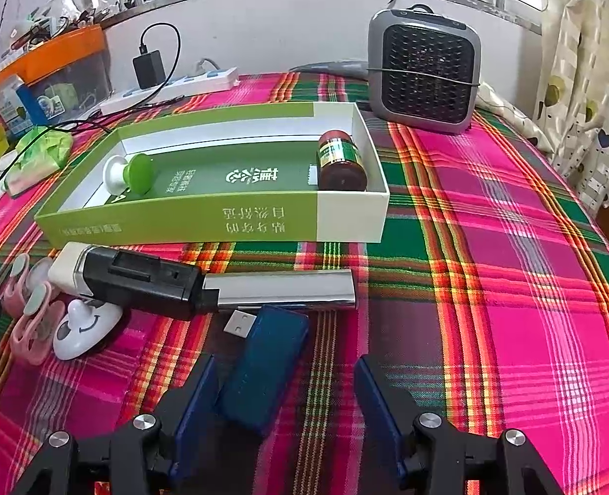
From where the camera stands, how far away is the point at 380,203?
153mm

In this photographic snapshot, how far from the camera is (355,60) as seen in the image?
57.7 centimetres

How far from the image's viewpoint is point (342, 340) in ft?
0.430

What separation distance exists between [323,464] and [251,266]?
105mm

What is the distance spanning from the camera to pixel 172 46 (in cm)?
55.9

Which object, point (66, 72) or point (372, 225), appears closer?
point (372, 225)

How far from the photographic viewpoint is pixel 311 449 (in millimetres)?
97

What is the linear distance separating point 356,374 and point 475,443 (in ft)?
0.175

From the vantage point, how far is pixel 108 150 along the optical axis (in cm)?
24.7

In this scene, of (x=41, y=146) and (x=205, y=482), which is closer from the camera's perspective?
(x=205, y=482)

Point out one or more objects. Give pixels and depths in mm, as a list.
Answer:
- green-and-white box tray (212, 220): 164 mm
- silver bar (286, 290): 141 mm
- grey fan heater (425, 69): 248 mm
- blue USB stick (264, 374): 107 mm
- green-and-white spool (133, 176): 200 mm

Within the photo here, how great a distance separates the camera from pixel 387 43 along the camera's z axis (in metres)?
0.242

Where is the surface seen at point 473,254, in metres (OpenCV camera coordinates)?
(0.104, 0.002, 0.167)

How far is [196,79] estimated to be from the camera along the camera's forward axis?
1.378 feet

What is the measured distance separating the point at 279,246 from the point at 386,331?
76 mm

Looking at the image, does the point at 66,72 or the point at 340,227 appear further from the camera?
the point at 66,72

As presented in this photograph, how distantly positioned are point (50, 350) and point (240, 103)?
1.179 feet

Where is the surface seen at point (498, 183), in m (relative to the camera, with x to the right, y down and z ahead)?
(0.173, -0.062, 0.229)
